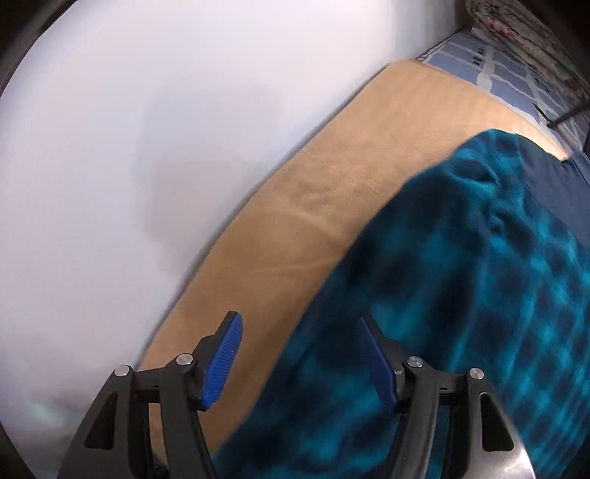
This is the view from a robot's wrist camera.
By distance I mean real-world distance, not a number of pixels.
distance from point x=287, y=227 to point x=185, y=313: 0.147 m
depth at point x=316, y=200: 0.219 m
range to point x=219, y=337: 0.090 m
measured depth of point x=175, y=333: 0.220 m
point x=287, y=227 camera range: 0.219 m
viewer distance to point x=274, y=308: 0.199 m
